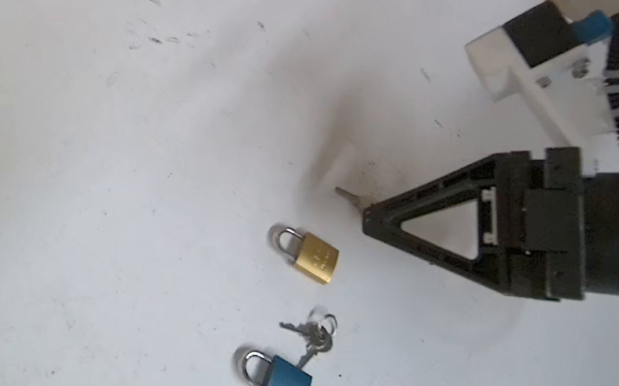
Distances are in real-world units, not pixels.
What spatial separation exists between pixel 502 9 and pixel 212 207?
348 mm

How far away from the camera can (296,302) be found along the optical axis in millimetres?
361

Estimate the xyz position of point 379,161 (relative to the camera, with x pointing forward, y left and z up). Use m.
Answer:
(0.433, -0.046, 0.023)

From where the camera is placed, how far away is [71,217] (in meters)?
0.314

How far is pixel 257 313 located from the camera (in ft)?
1.136

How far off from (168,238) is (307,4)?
9.38 inches

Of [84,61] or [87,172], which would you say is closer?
[87,172]

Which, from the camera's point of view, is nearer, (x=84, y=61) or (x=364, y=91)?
(x=84, y=61)

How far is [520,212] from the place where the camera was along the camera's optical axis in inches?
11.62

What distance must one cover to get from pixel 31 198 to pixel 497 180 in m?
0.263

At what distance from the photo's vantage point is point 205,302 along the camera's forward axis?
1.095 ft

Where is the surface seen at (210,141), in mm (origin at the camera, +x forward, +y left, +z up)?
(379, 73, 35)

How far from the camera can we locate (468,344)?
1.323ft

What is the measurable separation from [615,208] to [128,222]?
0.822ft

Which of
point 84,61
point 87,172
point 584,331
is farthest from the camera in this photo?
point 584,331

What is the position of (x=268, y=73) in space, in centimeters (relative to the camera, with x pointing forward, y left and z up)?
(42.3, 3.5, 8.9)

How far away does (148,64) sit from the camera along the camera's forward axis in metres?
0.380

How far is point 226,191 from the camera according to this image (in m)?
0.369

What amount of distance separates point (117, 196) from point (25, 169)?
0.211 feet

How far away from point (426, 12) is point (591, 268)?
0.931ft

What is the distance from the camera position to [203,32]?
41.2 centimetres

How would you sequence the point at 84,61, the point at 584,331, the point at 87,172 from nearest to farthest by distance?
1. the point at 87,172
2. the point at 84,61
3. the point at 584,331
